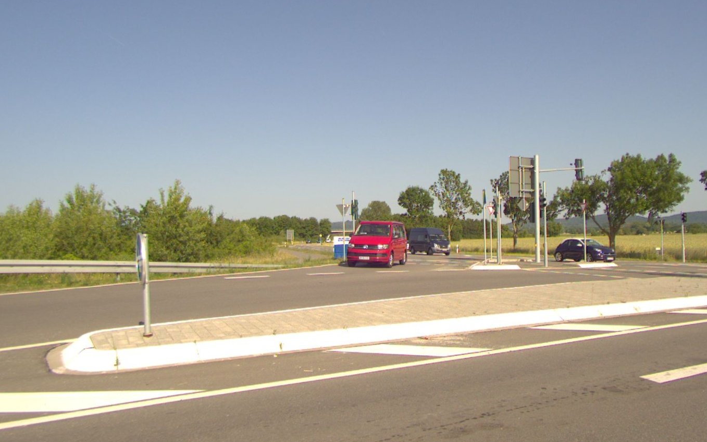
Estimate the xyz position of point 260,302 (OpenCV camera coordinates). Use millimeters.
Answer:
(-1770, 1484, 9708)

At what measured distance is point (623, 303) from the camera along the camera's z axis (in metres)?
9.59

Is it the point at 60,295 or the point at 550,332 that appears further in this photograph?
the point at 60,295

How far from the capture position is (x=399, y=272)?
658 inches

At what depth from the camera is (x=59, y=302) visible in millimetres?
9487

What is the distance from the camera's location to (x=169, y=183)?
3429cm

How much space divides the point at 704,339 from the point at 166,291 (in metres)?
9.74

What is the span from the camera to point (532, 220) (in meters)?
30.2

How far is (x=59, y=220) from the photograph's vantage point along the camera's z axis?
1260 inches

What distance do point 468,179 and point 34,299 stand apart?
238ft

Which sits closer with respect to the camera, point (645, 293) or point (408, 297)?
point (408, 297)

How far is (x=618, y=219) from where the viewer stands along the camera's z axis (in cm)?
5018

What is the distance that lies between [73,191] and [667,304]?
3549 cm

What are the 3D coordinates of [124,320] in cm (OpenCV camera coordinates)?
(-342, 143, 763)

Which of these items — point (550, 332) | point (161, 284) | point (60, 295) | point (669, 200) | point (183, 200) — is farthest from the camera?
point (669, 200)

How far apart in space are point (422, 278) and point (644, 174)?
40611 mm

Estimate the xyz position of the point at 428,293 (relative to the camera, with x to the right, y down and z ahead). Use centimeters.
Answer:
(149, 138, 1019)

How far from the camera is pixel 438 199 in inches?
2962

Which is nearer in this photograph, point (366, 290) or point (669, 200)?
point (366, 290)

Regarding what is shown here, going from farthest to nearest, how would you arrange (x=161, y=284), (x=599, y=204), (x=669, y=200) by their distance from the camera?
(x=599, y=204) → (x=669, y=200) → (x=161, y=284)

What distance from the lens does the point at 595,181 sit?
51547mm

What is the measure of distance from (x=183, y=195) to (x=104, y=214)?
4.83m

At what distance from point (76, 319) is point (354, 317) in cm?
424
